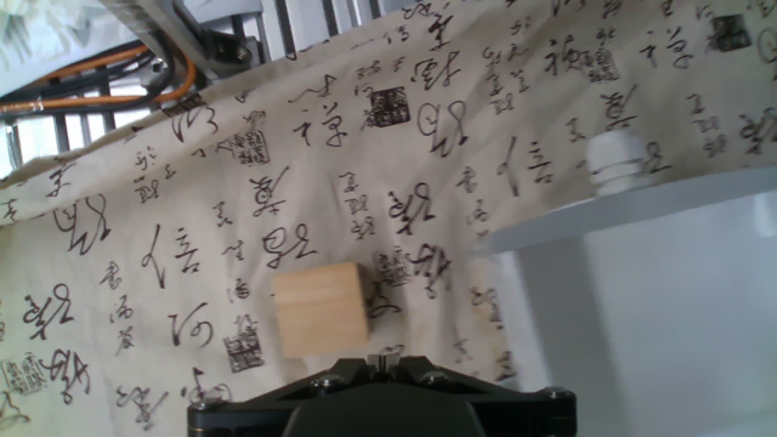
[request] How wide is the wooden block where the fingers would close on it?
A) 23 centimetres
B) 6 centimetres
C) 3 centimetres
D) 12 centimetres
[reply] B)
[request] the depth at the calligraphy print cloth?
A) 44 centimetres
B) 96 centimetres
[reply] A)
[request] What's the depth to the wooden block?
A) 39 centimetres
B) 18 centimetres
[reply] A)
